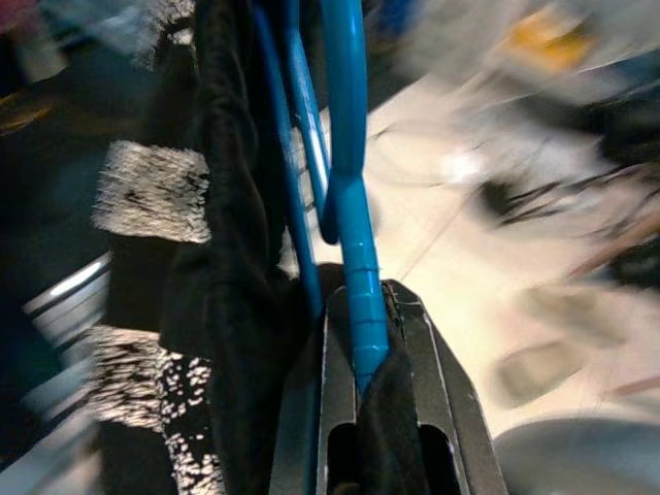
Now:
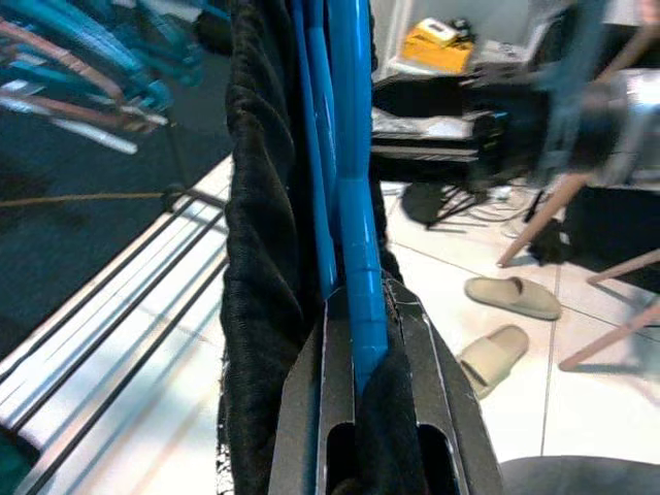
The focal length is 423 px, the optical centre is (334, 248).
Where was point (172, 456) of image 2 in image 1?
hidden
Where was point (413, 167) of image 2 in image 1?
moved
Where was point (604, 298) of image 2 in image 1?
out of view
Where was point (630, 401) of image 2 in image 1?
out of view
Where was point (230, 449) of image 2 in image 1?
on the gripper
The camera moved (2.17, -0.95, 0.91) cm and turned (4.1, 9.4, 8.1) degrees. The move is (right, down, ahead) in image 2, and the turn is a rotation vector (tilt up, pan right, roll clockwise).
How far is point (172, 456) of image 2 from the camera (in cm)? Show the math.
In image 1: hidden, so can't triangulate
Estimated depth ≈ 80.0 cm
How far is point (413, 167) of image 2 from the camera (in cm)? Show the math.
In image 1: it moved, so can't triangulate
Estimated depth ≈ 21.3 cm
